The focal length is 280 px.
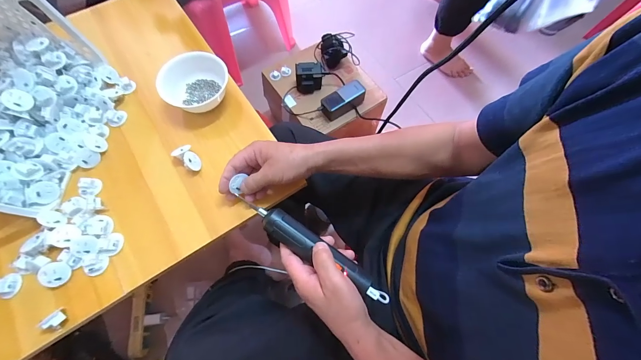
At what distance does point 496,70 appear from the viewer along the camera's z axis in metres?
1.186

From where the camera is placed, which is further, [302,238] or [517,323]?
[302,238]

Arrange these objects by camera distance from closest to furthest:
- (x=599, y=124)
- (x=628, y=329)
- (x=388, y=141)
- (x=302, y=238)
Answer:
1. (x=628, y=329)
2. (x=599, y=124)
3. (x=302, y=238)
4. (x=388, y=141)

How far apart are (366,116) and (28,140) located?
0.730m

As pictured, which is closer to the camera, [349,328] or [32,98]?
[349,328]

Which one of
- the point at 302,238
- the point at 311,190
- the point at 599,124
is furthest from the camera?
the point at 311,190

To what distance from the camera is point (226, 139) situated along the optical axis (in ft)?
1.602

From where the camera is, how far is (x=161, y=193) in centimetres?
44.4

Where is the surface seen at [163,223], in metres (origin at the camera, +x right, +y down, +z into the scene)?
(-0.242, 0.067, 0.425)

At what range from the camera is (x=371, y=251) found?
1.566ft

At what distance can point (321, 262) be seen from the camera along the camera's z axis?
0.322 meters

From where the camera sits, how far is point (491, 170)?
31.5 cm

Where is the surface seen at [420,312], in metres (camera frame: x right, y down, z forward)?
(0.129, 0.170, 0.355)

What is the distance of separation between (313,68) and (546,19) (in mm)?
588

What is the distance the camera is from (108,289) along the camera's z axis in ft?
1.259

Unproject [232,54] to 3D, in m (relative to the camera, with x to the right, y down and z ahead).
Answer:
(-0.324, -0.462, 1.009)

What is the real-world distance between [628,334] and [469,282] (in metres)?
0.132

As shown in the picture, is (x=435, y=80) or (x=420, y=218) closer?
(x=420, y=218)

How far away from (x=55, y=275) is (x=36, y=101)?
10.47 inches

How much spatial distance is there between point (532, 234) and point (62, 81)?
26.69 inches

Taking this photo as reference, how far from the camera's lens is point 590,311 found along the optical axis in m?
0.179

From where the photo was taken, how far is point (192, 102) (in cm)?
49.2

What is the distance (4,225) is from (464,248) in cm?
65.9
